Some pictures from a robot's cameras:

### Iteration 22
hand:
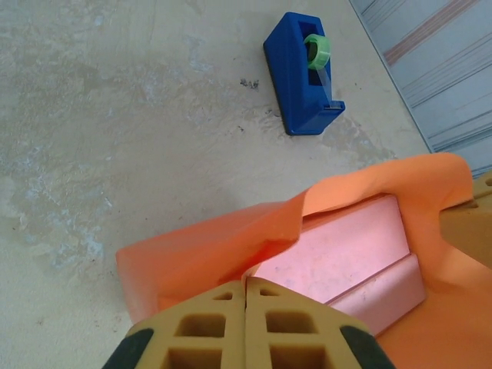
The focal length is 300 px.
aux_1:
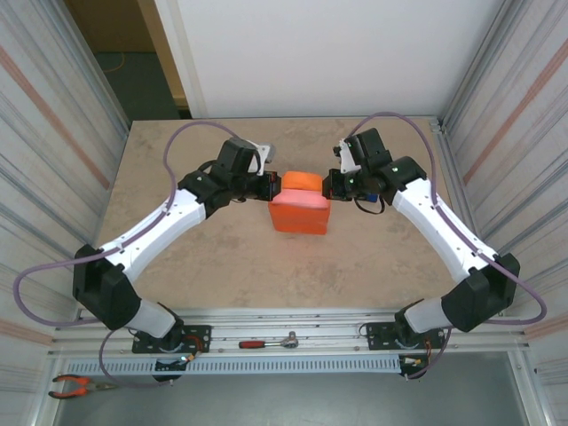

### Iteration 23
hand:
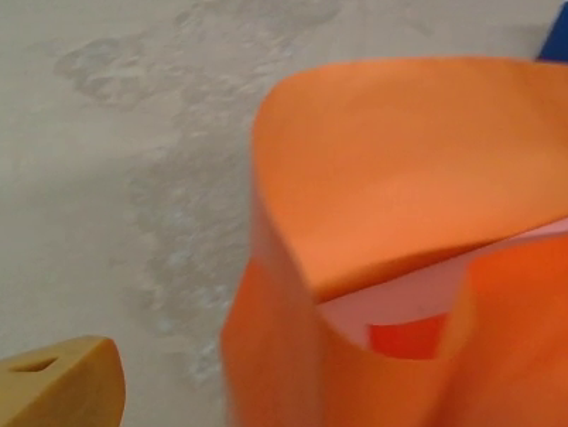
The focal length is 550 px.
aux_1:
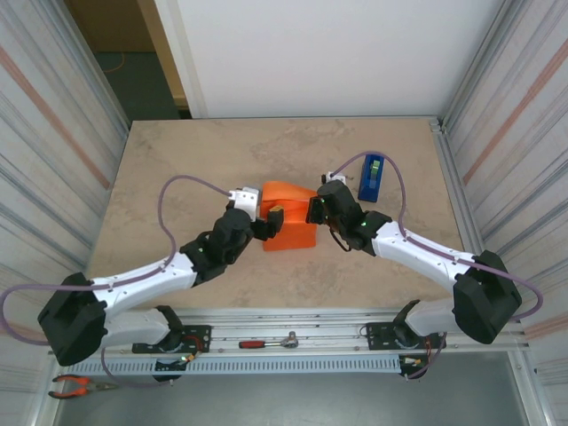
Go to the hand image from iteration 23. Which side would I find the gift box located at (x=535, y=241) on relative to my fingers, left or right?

right

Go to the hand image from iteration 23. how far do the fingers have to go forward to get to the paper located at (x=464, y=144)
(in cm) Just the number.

6.7

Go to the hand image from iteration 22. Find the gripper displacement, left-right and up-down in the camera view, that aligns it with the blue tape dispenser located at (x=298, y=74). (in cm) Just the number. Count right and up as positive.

6.9, 2.8

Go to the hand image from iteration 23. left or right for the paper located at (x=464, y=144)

right

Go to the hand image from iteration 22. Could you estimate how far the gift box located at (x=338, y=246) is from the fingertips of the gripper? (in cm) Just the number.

7.1

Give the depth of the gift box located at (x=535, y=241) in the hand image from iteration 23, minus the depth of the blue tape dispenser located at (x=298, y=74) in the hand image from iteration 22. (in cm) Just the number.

-21.7

